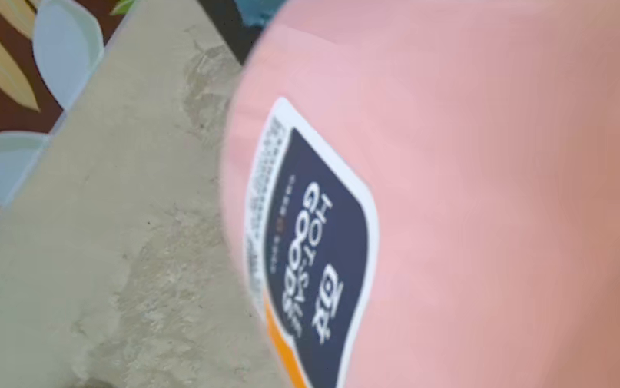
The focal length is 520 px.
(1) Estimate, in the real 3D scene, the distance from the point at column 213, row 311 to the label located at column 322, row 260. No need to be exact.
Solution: 9 in
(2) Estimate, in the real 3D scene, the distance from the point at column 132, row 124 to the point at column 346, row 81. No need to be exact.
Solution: 13 in
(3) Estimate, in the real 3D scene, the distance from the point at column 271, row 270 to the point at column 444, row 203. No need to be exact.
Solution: 2 in
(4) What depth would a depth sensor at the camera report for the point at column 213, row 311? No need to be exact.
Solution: 12 in
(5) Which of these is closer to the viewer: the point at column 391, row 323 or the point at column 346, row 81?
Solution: The point at column 391, row 323
